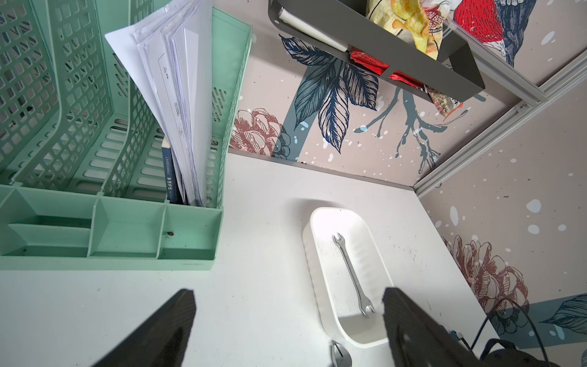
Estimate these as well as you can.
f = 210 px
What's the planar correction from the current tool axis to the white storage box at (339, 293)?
Right by 4.1 inches, down by 12.2 inches.
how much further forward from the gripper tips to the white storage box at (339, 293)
Around 8.8 inches.
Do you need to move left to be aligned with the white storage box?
No.
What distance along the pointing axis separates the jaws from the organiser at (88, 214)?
Around 7.3 inches.
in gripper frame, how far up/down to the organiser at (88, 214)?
Down by 3.6 inches.
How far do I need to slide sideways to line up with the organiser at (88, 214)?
Left by 11.6 inches.
